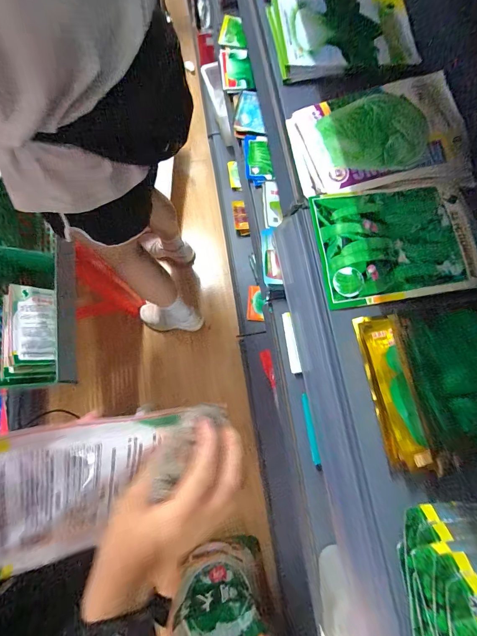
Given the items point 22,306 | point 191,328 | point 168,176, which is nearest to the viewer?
point 22,306

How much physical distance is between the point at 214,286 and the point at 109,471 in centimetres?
171.5

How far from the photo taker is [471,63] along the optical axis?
0.648m

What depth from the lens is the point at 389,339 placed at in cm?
28.7

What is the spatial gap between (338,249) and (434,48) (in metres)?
0.699

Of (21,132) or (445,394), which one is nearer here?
(445,394)

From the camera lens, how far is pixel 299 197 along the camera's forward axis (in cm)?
36.3

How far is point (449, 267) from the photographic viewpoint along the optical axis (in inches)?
12.90

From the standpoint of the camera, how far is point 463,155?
1.186 feet

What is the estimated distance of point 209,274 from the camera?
191.6cm

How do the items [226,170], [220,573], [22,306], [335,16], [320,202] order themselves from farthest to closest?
[226,170] > [220,573] > [22,306] > [335,16] > [320,202]

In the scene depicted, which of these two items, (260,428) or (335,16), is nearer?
(335,16)

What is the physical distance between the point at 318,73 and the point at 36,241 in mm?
768

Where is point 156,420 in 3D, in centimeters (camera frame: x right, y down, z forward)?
(-6.5, 8.0, 24.7)

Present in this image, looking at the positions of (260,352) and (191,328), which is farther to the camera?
(191,328)

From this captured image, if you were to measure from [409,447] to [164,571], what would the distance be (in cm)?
22.0

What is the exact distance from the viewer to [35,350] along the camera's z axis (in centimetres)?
69.0

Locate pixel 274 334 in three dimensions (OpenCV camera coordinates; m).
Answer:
(0.122, 0.052, 1.033)

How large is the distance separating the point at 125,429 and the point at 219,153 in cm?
135.0

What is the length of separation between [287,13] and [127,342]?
1078mm

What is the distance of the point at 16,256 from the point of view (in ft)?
2.311

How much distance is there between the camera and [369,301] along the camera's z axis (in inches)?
12.78

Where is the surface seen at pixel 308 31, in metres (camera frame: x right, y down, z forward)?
(0.093, -0.383, 0.396)
